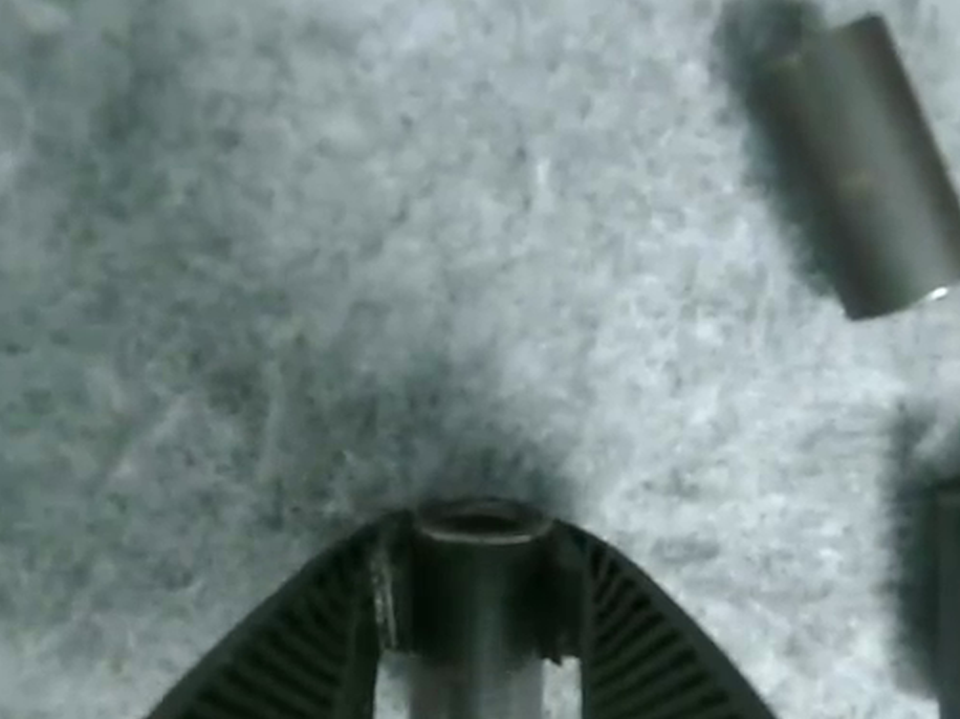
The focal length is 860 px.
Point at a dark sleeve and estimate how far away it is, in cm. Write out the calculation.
Position in the image: (471, 670)
Endpoints: (406, 645), (546, 651)
Span in pixels = √((546 − 406)² + (651 − 645)²) = 140 px
Real span ≈ 1.8 cm
Distance from the camera = focal length × real span / span in pixels = 860 × 1.8 / 140 = 11.1 cm
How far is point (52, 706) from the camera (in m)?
0.118
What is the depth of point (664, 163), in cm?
11.5
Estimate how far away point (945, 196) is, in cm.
10.7
